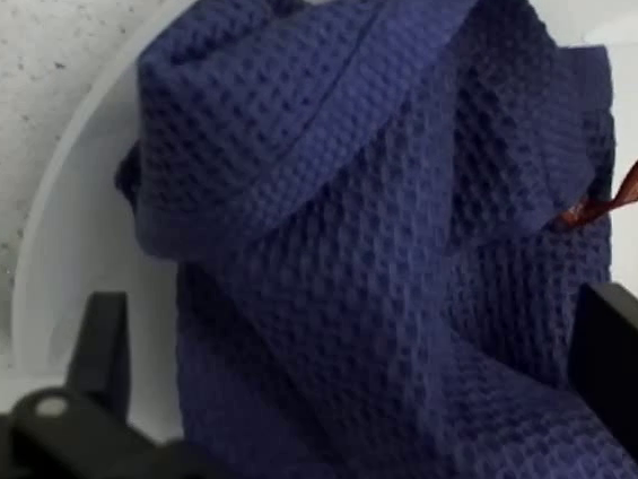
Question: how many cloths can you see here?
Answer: just one

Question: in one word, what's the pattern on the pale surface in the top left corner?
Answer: speckled

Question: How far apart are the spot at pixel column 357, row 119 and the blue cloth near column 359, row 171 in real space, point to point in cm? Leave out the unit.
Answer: 1.3

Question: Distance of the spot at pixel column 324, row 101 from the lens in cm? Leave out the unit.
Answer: 17.1

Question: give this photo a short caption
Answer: crumpled waffle-textured cloth up close

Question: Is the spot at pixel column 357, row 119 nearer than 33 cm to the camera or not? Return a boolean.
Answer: true

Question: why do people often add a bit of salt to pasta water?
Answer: it seasons the pasta as it cooks so it tastes better.

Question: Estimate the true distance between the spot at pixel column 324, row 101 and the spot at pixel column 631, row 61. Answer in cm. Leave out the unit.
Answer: 10.2

